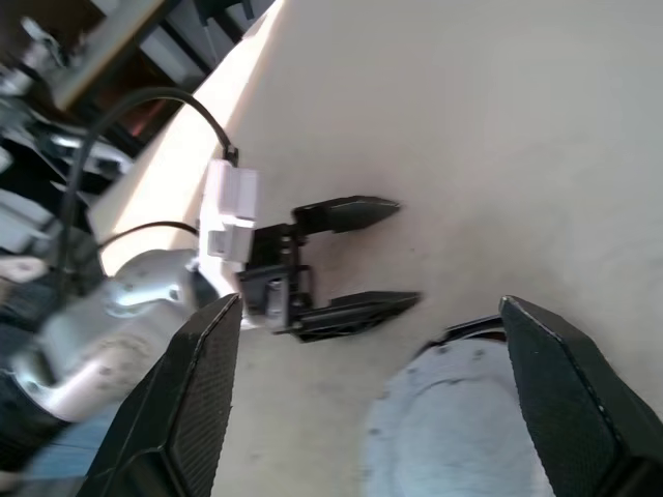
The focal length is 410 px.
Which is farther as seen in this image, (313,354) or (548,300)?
(313,354)

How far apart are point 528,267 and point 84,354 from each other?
0.25m

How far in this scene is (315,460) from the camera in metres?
0.22

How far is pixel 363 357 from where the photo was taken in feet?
0.78

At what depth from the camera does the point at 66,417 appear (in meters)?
0.24

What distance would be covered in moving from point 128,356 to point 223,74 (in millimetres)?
580

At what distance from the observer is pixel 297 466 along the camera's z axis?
0.738ft

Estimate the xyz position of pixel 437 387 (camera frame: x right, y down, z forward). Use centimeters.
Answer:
(5.0, 6.3, 18.3)

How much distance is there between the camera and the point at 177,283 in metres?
0.24

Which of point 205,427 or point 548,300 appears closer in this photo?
point 205,427

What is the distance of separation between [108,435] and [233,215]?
15.3 centimetres

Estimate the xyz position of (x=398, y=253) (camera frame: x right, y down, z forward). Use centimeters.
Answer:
(4.7, 0.3, 26.5)

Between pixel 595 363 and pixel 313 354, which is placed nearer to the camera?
pixel 595 363

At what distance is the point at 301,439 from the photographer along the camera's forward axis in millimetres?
232

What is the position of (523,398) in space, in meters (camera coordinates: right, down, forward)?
(0.045, 0.034, 0.092)

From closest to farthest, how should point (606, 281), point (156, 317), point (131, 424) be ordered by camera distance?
point (131, 424) < point (606, 281) < point (156, 317)

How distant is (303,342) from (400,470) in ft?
0.34

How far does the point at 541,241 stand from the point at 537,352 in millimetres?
149

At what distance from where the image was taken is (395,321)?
0.24 metres

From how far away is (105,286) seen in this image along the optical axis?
0.835ft

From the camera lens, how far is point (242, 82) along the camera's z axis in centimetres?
60.9

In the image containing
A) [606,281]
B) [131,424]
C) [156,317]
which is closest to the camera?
[131,424]

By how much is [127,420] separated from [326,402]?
185 mm
